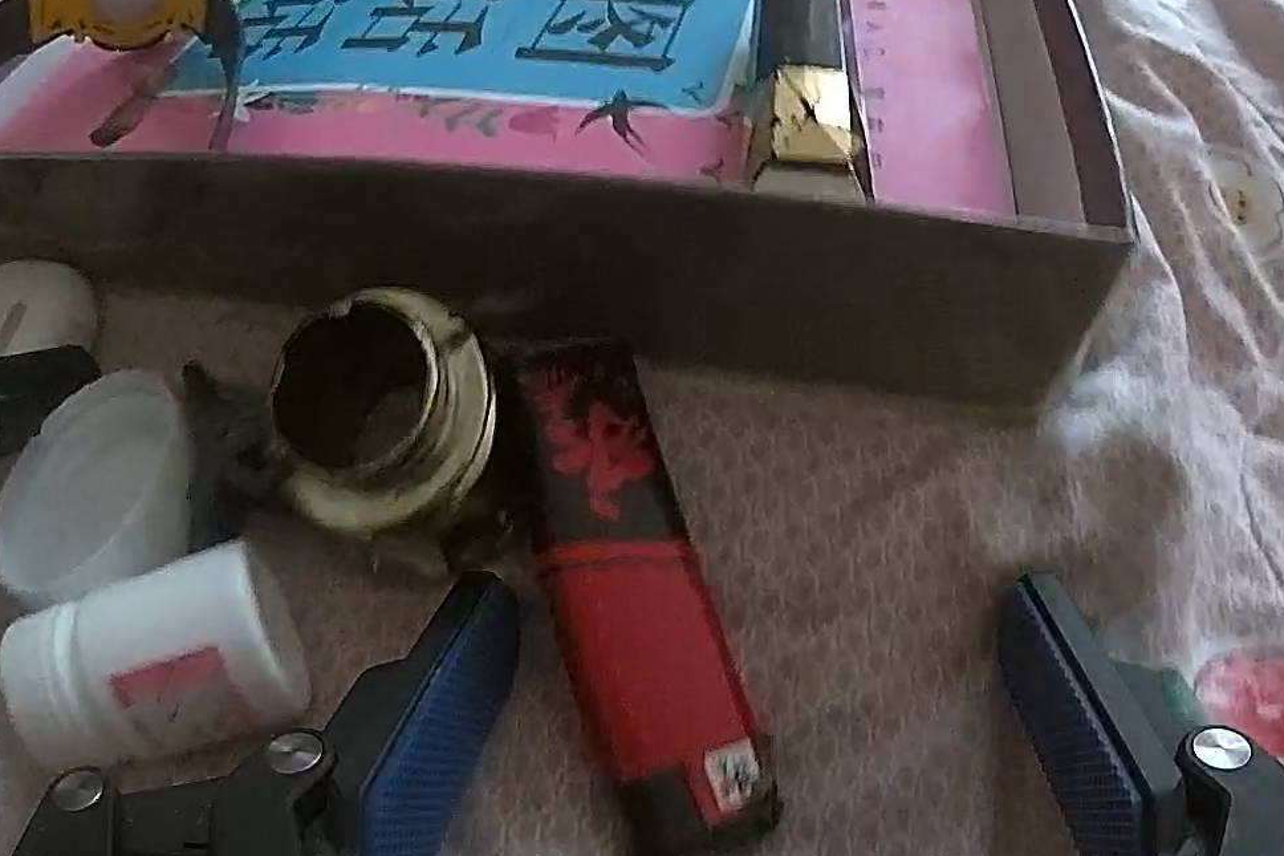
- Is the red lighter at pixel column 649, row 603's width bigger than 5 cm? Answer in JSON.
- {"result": false}
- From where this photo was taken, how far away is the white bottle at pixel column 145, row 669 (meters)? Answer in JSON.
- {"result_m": 0.083}
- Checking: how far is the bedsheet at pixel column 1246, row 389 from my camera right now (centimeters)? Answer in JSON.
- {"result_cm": 15.5}
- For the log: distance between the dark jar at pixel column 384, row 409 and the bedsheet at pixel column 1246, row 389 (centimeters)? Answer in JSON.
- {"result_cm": 16.5}
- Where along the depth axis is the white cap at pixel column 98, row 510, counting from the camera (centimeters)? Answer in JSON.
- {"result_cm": 10.5}
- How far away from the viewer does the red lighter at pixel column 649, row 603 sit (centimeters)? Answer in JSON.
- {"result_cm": 11.2}
